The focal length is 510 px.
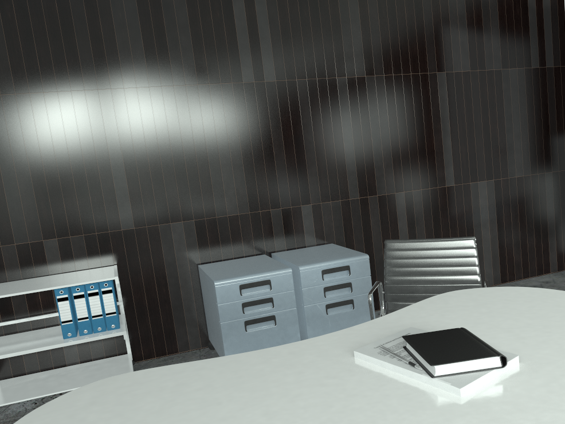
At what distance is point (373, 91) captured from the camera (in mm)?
3743

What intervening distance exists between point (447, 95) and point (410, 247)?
5.93ft

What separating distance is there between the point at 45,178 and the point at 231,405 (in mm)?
2476

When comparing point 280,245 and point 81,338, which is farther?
point 280,245

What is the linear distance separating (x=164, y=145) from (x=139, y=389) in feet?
7.55

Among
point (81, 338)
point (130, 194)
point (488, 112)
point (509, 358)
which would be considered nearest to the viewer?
point (509, 358)

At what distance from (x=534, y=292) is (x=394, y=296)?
44.4 inches

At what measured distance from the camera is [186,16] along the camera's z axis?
3.30 metres

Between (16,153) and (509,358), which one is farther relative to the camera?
(16,153)

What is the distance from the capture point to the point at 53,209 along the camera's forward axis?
3092mm

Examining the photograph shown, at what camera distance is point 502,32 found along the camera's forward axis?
161 inches

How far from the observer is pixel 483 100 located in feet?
13.3

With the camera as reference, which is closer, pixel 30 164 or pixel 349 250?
pixel 30 164

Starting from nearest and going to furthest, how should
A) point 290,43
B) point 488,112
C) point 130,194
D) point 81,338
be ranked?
point 81,338 < point 130,194 < point 290,43 < point 488,112

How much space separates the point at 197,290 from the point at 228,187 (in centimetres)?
72

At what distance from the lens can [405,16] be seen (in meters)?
3.81

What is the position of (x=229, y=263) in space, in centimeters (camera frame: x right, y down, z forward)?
(-35, 34, 333)

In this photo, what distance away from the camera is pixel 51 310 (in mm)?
3148

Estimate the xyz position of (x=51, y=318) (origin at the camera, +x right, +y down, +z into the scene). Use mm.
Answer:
(-1430, 657, 3154)

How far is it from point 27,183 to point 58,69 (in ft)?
2.34

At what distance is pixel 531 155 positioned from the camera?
425 cm

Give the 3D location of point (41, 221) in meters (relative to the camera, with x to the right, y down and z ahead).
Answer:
(-1.46, 0.06, 3.08)

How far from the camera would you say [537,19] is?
13.8 feet
